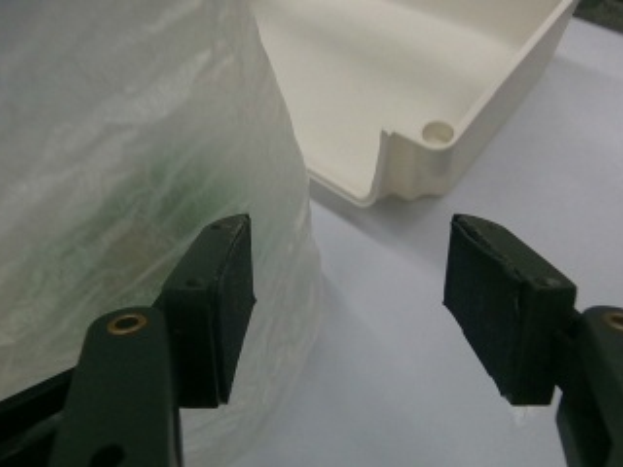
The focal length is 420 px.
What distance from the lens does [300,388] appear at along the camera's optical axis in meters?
0.24

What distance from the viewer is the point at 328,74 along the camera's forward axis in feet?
1.17

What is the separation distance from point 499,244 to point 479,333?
0.063ft

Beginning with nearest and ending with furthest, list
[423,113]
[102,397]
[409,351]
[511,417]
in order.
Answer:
[102,397], [511,417], [409,351], [423,113]

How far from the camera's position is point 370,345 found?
0.24m

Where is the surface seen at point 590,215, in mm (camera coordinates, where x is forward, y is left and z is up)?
(251, -171, 11)

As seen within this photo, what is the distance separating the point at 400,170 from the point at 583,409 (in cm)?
19.0

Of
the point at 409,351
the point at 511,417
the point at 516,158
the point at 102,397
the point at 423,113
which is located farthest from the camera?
the point at 423,113

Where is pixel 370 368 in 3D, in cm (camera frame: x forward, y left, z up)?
(23.8, -3.4, -7.7)

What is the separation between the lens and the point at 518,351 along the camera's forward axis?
7.4cm

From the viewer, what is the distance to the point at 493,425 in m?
0.21

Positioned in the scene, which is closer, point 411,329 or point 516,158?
point 411,329

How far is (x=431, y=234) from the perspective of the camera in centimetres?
26.8

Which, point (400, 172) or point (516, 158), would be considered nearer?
point (400, 172)

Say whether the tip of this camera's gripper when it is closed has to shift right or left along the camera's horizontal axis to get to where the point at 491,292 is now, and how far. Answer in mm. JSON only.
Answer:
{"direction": "right", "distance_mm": 23}

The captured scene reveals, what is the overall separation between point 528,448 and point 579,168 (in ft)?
0.57

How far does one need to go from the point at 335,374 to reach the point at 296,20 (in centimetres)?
32.5

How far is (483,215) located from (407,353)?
101 mm

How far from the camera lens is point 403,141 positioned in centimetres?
21.4

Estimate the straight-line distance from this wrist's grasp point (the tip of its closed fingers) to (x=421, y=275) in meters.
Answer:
0.16

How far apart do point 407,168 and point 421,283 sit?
7.0 cm

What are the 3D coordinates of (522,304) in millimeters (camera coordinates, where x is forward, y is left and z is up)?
(72, -37, -12)

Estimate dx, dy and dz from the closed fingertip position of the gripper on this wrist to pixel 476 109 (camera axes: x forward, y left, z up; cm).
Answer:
(9.7, -7.0, 6.9)

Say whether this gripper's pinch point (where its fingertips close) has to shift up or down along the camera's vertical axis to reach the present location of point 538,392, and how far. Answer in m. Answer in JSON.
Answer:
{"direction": "down", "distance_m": 0.023}

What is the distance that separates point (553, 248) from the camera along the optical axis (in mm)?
246

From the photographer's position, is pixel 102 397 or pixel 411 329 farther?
pixel 411 329

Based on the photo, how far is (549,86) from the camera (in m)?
0.30
